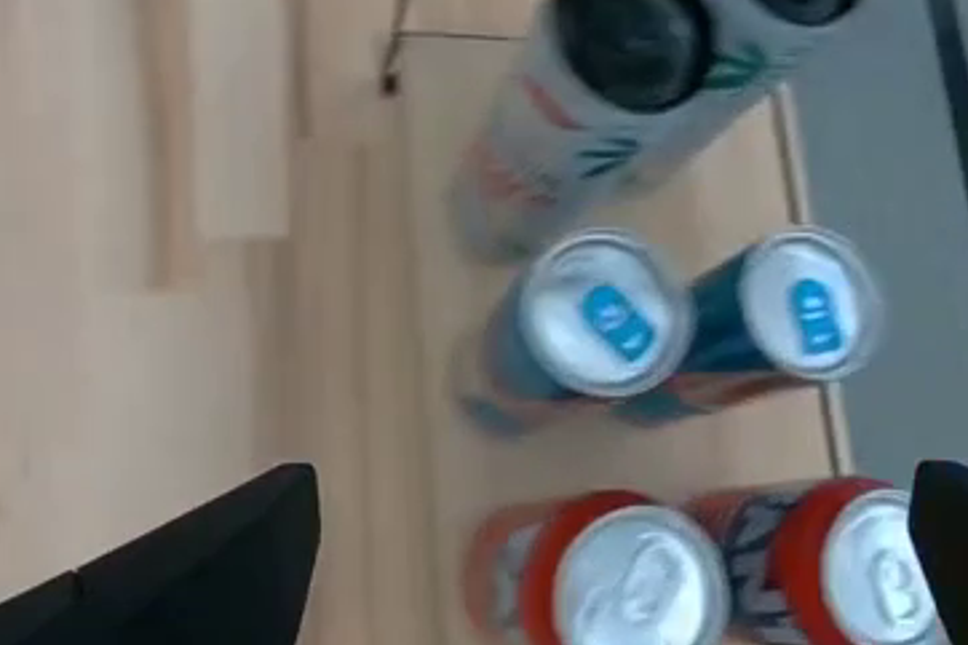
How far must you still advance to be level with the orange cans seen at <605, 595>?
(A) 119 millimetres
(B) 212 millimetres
(A) 119 millimetres
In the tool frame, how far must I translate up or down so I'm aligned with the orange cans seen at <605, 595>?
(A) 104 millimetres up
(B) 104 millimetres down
(B) 104 millimetres down
